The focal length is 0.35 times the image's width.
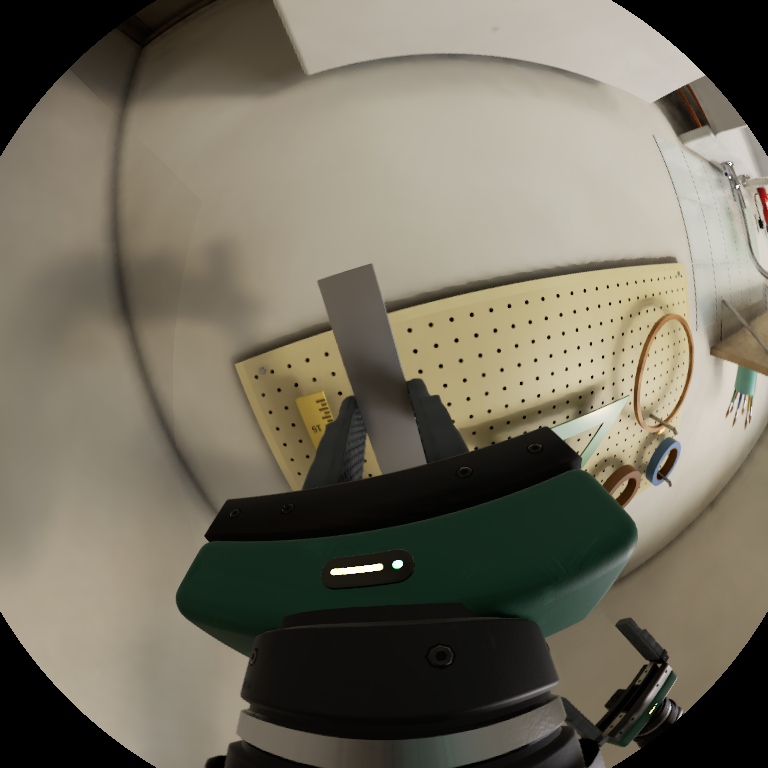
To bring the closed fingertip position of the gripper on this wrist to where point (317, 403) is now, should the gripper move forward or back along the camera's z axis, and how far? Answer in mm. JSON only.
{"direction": "forward", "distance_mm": 103}

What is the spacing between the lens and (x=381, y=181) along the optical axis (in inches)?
10.28

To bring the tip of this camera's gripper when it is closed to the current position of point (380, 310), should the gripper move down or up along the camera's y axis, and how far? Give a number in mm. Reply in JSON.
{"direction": "up", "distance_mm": 56}

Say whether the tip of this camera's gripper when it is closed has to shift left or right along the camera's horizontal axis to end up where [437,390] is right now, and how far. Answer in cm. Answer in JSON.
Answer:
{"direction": "right", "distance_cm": 6.3}

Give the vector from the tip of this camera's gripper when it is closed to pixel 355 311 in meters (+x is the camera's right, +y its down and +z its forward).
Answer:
(-0.018, -0.056, -0.032)

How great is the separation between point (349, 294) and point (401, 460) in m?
0.116

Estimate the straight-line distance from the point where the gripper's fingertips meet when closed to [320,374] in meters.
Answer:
0.153

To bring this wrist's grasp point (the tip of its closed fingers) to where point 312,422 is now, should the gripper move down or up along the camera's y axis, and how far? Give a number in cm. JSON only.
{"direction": "down", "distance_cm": 3.0}

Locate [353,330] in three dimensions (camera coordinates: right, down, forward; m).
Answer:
(-0.018, -0.032, 0.156)

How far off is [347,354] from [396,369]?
0.031 metres

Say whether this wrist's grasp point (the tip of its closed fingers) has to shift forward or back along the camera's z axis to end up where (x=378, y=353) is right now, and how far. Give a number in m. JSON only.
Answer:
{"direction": "back", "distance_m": 0.024}

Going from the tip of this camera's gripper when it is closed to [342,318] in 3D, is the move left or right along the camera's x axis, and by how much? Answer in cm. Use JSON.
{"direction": "left", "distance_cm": 2.6}

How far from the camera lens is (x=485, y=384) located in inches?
12.46

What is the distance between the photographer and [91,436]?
0.682 feet

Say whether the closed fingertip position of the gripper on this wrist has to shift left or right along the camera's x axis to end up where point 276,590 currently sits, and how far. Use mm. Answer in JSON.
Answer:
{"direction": "left", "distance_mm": 24}

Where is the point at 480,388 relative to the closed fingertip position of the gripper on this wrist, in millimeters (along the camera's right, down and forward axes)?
(118, -8, 133)

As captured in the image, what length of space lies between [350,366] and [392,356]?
2.6 cm

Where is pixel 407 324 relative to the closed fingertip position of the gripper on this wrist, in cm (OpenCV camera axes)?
(2.5, -8.0, 11.2)

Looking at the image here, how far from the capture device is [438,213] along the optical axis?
27.3cm

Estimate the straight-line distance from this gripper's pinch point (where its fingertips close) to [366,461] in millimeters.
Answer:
192
